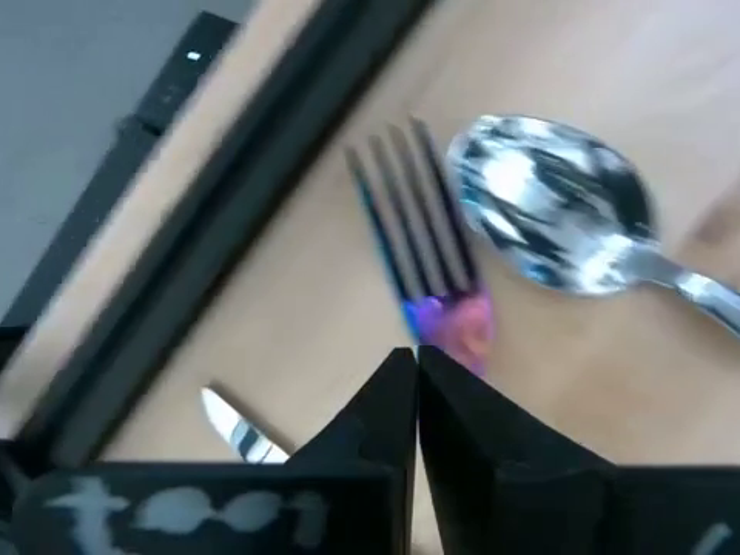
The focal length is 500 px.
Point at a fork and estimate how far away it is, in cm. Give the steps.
Position in the image: (447, 307)
Edge pixels: (388, 269), (464, 240)
Span in pixels = √((464 - 388)² + (269 - 240)²) = 81 px
Actual span ≈ 2.3 cm
Depth = focal length × actual span / span in pixels = 500 × 2.3 / 81 = 14.2 cm
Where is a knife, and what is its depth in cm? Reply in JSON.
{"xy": [258, 449], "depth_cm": 15.0}
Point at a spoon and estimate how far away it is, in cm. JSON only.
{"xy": [549, 187], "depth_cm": 12.1}
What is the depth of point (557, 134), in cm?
12.3
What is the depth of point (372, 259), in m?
0.147
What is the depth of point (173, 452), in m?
0.158
